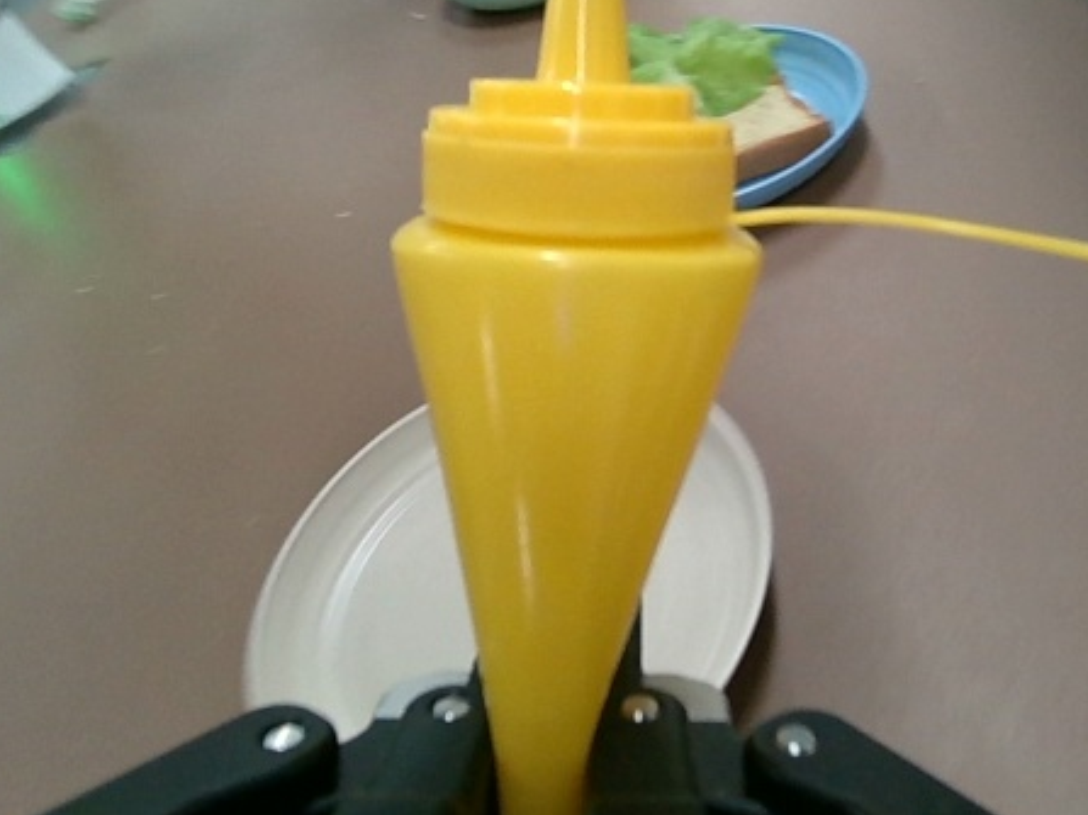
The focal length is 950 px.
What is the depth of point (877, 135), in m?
0.534
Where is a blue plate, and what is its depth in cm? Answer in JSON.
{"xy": [821, 69], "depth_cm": 56.4}
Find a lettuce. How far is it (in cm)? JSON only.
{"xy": [719, 57], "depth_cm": 55.0}
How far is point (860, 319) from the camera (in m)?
0.425
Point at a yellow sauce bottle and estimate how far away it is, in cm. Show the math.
Pixel: (578, 271)
Endpoints: (405, 311), (708, 401)
Apparent size = √((708 − 405)² + (401 − 311)²) = 316 px
True size ≈ 3.6 cm
Depth = focal length × true size / apparent size = 950 × 3.6 / 316 = 10.8 cm
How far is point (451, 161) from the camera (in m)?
0.104
